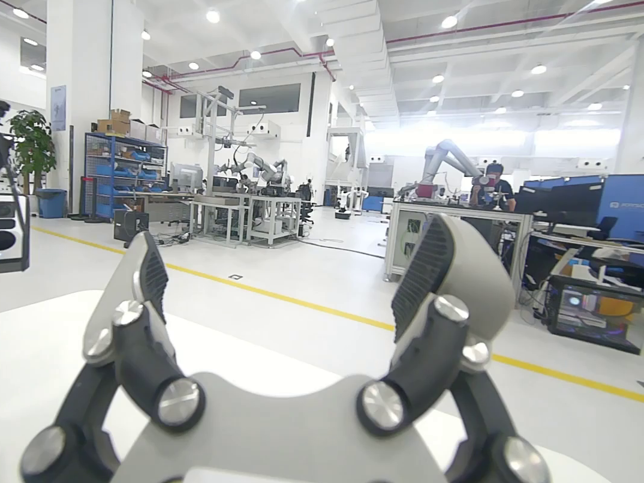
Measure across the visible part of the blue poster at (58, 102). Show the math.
Physical size ≈ 71.3 cm
Endpoints: (58, 86), (58, 131)
Apparent size = 131 - 86 = 45 px
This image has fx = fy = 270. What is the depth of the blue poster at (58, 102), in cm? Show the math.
Distance from the camera = focal length · physical size / apparent size = 270 · 71.3 / 45 = 427.8 cm
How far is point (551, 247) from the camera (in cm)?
247.2
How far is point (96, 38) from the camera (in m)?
4.423
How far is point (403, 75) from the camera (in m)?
5.971
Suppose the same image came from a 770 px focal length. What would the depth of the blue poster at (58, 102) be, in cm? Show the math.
Distance from the camera = focal length · physical size / apparent size = 770 · 71.3 / 45 = 1220.0 cm
